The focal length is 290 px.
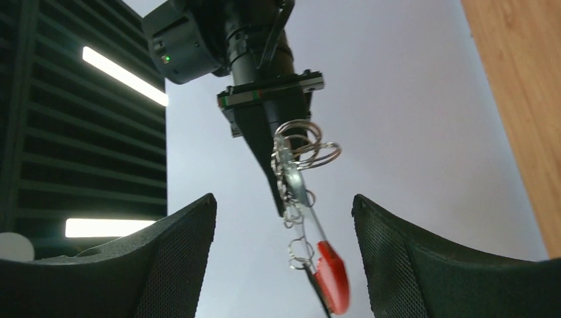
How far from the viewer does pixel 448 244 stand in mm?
81

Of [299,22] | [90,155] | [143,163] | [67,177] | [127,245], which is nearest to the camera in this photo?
[127,245]

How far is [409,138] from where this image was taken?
716 mm

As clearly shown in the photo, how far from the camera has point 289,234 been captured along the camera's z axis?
763mm

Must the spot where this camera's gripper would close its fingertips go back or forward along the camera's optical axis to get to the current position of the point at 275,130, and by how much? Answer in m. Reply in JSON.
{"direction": "forward", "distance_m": 0.054}

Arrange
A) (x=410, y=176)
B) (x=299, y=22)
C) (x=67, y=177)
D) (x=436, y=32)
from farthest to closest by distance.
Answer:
(x=67, y=177) > (x=299, y=22) > (x=436, y=32) > (x=410, y=176)

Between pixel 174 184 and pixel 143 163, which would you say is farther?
pixel 143 163

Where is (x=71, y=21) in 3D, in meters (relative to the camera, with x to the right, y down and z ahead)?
(-1.666, -1.089, 2.193)

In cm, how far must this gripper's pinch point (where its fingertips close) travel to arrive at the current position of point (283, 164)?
2.9

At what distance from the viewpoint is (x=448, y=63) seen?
0.722 metres

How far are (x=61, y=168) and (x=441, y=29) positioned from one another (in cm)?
224.6

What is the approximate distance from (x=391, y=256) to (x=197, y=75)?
253 millimetres

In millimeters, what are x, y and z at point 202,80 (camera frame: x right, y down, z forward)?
(-281, -276, 969)

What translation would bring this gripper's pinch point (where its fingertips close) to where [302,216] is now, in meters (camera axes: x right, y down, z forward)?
(0.012, 0.016, 0.031)

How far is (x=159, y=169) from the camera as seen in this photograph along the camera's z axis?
2592 millimetres

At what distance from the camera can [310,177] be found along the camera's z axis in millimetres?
778

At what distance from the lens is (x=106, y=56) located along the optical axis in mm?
2391

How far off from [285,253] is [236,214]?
0.597 ft

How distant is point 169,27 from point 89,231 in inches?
85.27

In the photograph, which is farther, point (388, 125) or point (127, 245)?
point (388, 125)

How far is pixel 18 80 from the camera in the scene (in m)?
1.773

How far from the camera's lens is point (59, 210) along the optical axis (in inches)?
71.00

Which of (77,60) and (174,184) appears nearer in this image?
(174,184)

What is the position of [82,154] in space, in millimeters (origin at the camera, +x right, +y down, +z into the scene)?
(-1450, -56, 2018)

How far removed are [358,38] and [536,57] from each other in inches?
17.55

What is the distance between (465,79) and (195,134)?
787 millimetres

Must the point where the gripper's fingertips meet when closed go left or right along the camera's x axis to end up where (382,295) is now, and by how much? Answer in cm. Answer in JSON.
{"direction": "right", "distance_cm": 3.5}
